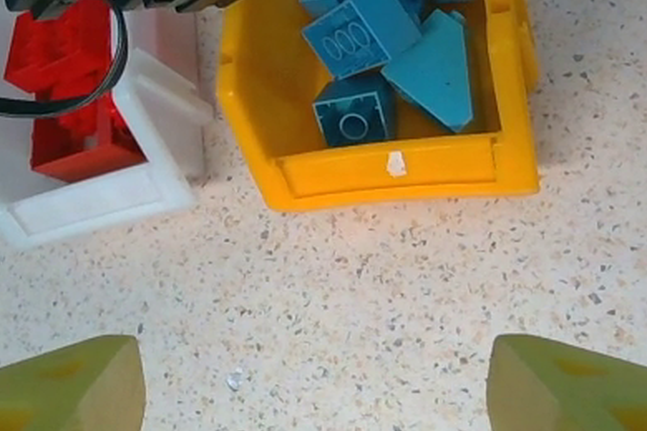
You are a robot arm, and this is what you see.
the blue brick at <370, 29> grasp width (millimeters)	32
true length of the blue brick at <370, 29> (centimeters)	5
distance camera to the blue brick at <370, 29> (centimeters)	28
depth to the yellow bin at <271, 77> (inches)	12
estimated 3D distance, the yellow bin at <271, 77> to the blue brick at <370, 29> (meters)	0.05
